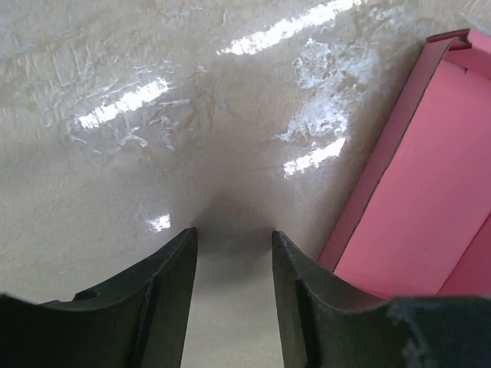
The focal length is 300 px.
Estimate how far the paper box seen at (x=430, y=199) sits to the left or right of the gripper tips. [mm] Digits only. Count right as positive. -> 101
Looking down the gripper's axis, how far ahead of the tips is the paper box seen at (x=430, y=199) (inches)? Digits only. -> 0.6
